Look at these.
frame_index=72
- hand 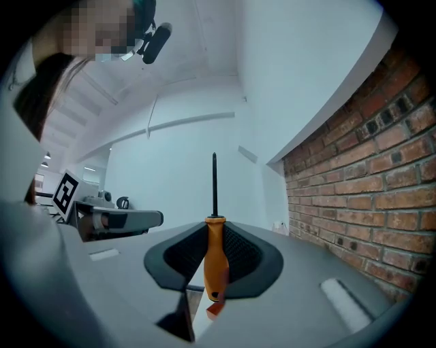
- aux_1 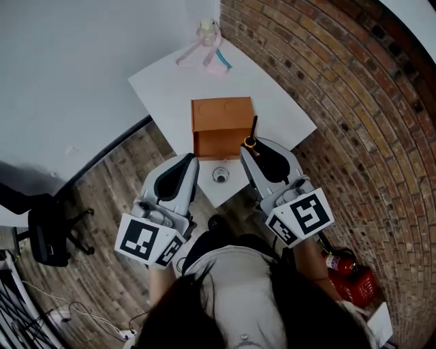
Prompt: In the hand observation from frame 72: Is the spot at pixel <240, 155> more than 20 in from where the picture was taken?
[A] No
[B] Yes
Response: B

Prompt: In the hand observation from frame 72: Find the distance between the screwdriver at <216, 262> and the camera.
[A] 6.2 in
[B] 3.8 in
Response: B

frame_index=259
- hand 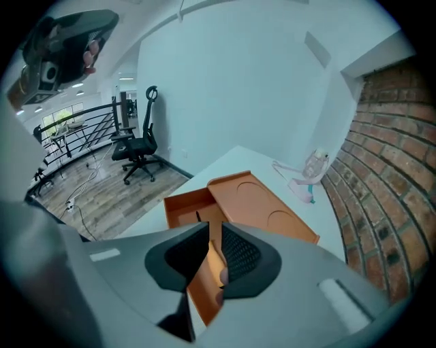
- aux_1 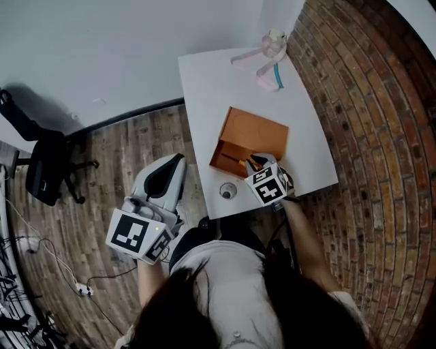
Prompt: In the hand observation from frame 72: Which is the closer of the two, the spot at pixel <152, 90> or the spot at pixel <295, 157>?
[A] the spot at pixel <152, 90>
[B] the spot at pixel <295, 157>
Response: B

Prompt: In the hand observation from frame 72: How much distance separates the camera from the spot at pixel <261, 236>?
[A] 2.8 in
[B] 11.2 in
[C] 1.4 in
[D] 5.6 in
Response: A

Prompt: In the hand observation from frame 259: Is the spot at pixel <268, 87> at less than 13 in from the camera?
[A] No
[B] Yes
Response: A

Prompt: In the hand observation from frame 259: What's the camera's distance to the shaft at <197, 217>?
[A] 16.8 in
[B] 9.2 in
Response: B

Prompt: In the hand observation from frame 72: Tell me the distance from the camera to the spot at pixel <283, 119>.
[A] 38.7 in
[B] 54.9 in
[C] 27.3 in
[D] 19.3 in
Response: D

